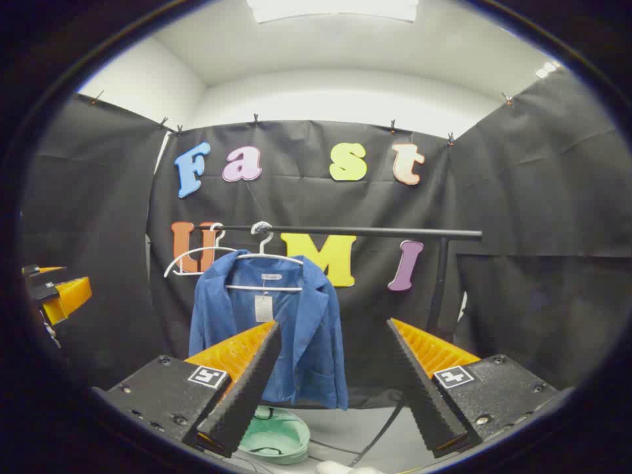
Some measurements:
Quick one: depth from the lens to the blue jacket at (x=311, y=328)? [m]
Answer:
Maybe 0.173m.
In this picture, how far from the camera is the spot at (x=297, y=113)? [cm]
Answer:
I'd estimate 60.6cm.
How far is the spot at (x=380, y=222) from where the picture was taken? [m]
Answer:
Roughly 0.463m from the viewpoint.
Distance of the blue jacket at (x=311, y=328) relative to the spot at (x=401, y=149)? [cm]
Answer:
Best guess: 50.3cm.
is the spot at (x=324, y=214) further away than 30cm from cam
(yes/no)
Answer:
Yes
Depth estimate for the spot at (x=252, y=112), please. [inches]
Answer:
Approximately 24.5in.
